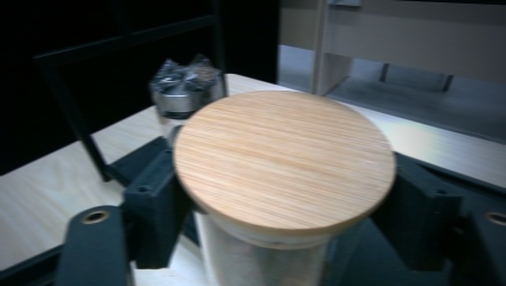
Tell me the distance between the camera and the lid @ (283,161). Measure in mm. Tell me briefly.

Close to 65 mm.

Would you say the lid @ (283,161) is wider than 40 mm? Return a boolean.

True

